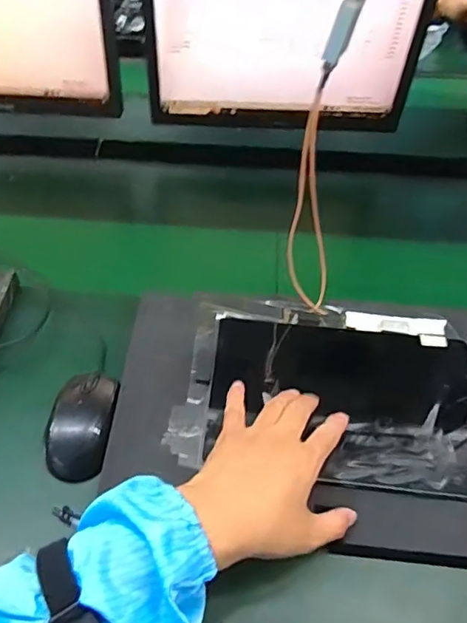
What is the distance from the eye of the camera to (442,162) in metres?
0.91

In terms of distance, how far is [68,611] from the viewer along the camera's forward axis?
0.30m

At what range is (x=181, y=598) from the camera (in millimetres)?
334

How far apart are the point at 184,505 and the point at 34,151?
742 millimetres

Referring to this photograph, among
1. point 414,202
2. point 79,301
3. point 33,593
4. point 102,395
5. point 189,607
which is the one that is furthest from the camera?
point 414,202

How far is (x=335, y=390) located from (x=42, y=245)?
19.65 inches

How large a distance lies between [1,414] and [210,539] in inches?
11.32

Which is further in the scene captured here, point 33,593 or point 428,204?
point 428,204

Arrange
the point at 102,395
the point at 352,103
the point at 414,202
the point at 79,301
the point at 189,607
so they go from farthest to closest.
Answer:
the point at 414,202
the point at 352,103
the point at 79,301
the point at 102,395
the point at 189,607

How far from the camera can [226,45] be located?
72.7 centimetres

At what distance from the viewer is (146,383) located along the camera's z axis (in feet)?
1.71

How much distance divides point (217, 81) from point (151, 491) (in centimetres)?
60.4

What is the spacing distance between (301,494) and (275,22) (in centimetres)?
59.9

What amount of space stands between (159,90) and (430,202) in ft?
1.61

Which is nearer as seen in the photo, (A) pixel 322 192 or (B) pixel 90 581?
(B) pixel 90 581

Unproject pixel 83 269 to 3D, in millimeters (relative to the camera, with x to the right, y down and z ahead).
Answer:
(-225, -63, 783)

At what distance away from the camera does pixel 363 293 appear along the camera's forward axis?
2.639ft

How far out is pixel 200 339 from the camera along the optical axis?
55.0 centimetres

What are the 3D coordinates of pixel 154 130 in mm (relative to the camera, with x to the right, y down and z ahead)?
(-122, -277, 815)

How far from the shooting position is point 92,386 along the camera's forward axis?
513 mm

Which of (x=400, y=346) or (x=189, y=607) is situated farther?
(x=400, y=346)

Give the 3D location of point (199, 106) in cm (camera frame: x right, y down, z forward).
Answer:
(-5.1, -29.9, 78.2)

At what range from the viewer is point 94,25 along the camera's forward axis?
2.311ft
